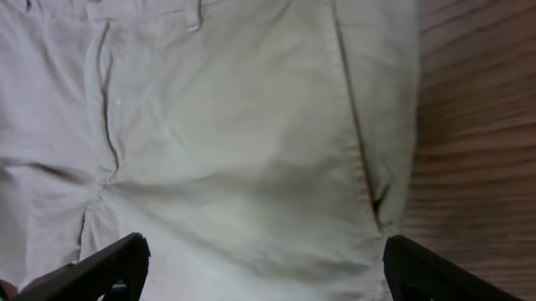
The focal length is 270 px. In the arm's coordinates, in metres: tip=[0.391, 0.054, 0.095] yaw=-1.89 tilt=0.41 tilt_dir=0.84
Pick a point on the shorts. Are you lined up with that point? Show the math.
Shorts: pixel (207, 117)
Spot straight below the gripper: (321, 164)
Gap right in the picture ~ -0.091 m
Gap up in the picture ~ 0.027 m
Picture right, in the arm's axes = (cos(yaw), sin(yaw)) = (cos(-1.89), sin(-1.89)) = (-0.314, -0.949)
Picture up, in the arm's axes = (-sin(yaw), cos(yaw)) = (0.949, -0.314)
Move = gap right * picture right + gap up * picture up = -0.091 * (-0.314, -0.949) + 0.027 * (0.949, -0.314) = (0.054, 0.078) m
New position = tip + move = (0.391, 0.054) + (0.054, 0.078) = (0.445, 0.132) m
Length of the move = sqrt(0.054**2 + 0.078**2) = 0.095 m
Lined up (within 0.02 m)? 0.095 >= 0.02, so no
